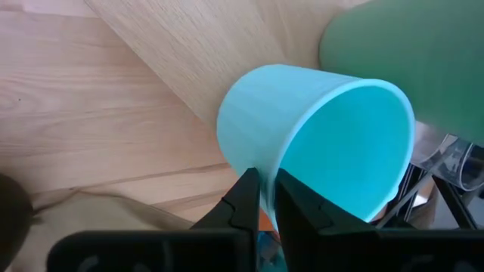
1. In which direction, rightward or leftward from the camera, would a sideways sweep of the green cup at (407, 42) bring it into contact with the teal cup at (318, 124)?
Leftward
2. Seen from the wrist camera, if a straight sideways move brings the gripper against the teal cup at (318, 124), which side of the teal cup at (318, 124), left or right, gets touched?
Left
